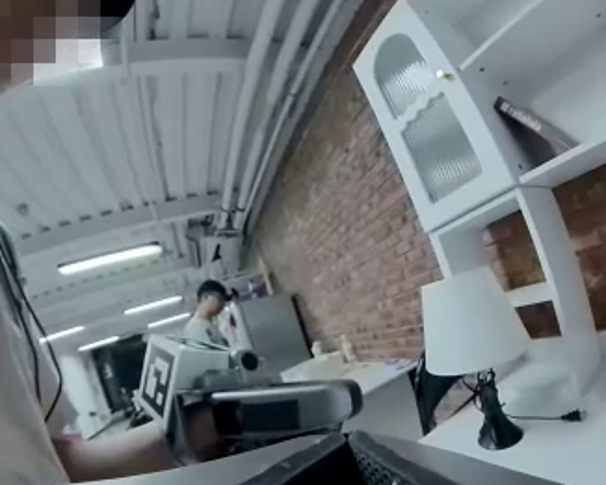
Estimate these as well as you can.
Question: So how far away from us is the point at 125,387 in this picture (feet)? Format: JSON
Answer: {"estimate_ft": 11.8}

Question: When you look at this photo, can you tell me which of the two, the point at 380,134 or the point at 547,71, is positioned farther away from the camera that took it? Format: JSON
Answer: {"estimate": "point at 380,134"}

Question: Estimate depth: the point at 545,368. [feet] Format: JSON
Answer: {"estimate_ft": 1.8}

